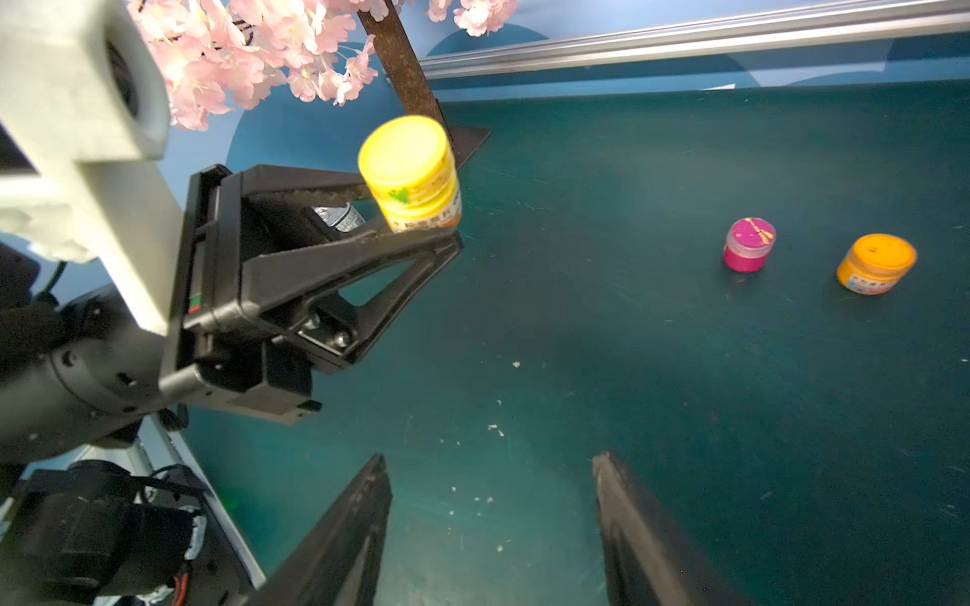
Dragging both straight at the camera, does the pink jar reach it after the round yellow lid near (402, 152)?
[A] yes
[B] no
A
Suppose the frame gets spun around a half turn. Would the pink jar then be to the right or left of the round yellow lid?
[A] right
[B] left
B
After rotating the image 360 degrees, does the pink jar appear to the left of the round yellow lid?
[A] yes
[B] no
B
If the photo is rotated 90 degrees clockwise, which ends up farther right: the round yellow lid or the pink jar?
[A] the round yellow lid
[B] the pink jar
A
Dragging both straight at the camera, does the round yellow lid reach it before the pink jar?
[A] yes
[B] no
A
